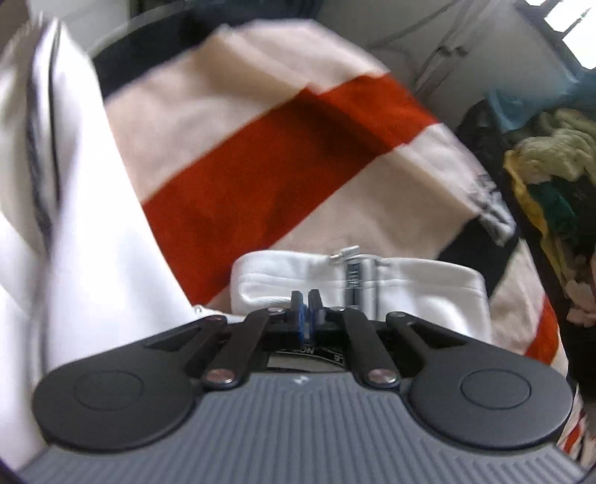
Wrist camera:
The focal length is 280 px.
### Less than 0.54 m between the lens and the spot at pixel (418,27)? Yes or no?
no

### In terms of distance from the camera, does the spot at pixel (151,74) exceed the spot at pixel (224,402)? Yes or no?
yes

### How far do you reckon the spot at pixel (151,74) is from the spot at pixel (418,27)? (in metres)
around 1.324 m

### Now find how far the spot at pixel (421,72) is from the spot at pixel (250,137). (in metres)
around 1.334 m

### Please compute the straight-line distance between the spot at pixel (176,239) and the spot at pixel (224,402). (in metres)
around 0.153 m

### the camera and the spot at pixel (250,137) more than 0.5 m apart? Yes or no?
no

